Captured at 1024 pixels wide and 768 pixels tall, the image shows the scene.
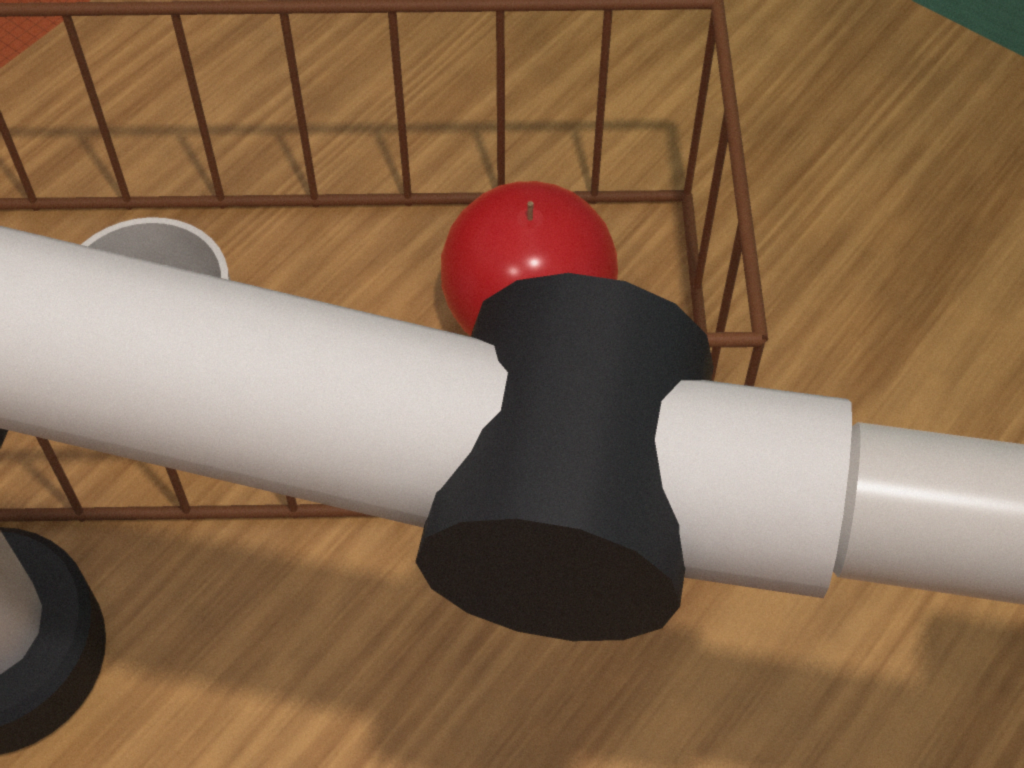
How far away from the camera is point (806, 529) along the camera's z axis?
370 millimetres

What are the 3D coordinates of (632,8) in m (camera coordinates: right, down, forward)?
(0.052, -0.162, 0.650)

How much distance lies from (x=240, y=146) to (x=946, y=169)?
0.364m

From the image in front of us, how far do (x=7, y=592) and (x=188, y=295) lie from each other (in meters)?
0.232

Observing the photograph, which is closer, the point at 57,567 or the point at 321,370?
the point at 321,370

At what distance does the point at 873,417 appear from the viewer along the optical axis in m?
0.695

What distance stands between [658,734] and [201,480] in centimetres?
23.1

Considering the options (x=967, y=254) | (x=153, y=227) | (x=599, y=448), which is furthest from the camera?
(x=967, y=254)

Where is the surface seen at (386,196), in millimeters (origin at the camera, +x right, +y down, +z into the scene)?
(-63, -94, 756)

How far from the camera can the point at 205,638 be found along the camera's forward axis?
63.5 cm

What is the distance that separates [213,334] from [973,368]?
44.2 cm

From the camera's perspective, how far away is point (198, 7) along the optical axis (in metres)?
0.646

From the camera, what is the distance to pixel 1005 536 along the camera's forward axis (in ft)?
1.207

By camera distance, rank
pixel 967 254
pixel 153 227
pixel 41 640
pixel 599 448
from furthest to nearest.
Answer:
pixel 967 254, pixel 153 227, pixel 41 640, pixel 599 448

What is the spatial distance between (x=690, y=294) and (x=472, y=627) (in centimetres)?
20.2

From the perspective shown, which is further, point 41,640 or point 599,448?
point 41,640

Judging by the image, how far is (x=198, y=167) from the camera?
2.541 feet

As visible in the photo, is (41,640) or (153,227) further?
(153,227)

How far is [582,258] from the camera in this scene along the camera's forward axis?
661 millimetres

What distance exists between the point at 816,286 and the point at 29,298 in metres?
0.449

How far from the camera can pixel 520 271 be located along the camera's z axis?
654 millimetres

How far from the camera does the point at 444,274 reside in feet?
2.233

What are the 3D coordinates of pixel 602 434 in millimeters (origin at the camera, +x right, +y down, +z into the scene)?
(22, 12, 369)
